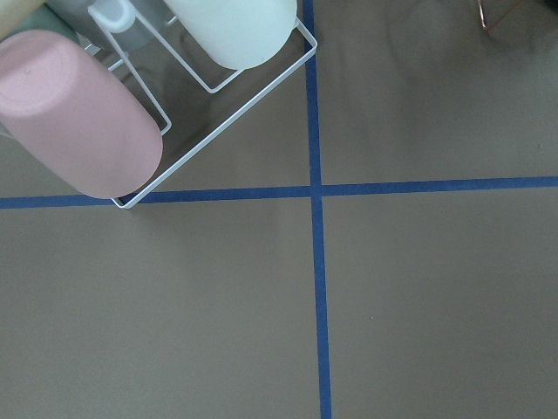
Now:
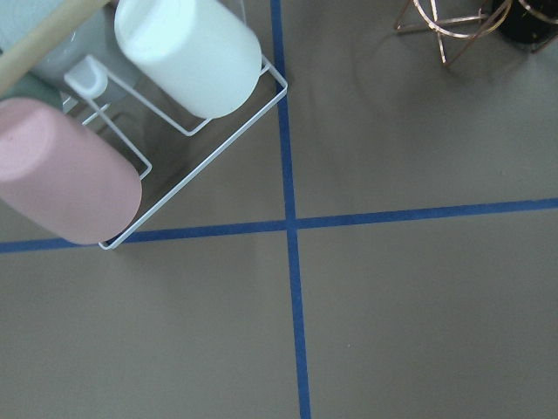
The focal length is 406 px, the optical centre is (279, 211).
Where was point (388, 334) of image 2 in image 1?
[412, 309]
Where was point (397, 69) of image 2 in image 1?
[433, 31]
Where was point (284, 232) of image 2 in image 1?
[308, 199]
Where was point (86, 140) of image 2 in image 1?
[110, 84]
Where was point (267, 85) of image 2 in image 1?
[295, 44]
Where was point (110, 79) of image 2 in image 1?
[136, 17]
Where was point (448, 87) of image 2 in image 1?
[487, 53]
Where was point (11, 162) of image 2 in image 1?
[30, 97]
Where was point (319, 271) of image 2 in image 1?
[343, 240]
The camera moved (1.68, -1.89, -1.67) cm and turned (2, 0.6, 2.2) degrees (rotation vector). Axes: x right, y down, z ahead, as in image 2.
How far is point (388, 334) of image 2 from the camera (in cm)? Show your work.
Same point in image 1: (412, 309)
Lens distortion: small
Without the rotation = (412, 309) rotated by (-2, -0.6, -2.2) degrees = (412, 319)
Disparity in x = 412 − 388 = 24 px
Pixels from centre = 412 − 279 = 133 px
Depth = (focal length × move right − pixels from centre × move ahead) ÷ disparity = (406 × 1.68 − 133 × (-1.67)) ÷ 24 = (682.08 − (-222.11)) ÷ 24 = 904.19 ÷ 24 = 37.7 cm
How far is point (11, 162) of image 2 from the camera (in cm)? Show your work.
Same point in image 1: (30, 97)
Lens distortion: small
Without the rotation = (30, 97) rotated by (-2, -0.6, -2.2) degrees = (22, 121)
Disparity in y = 121 − 162 = -41 px
Pixels from centre = 121 − 211 = -90 px
Depth = (focal length × move down − pixels from centre × move ahead) ÷ disparity = (406 × (-1.89) − (-90) × (-1.67)) ÷ (-41) = (-767.34 − 150.3) ÷ (-41) = -917.64 ÷ (-41) = 22.4 cm
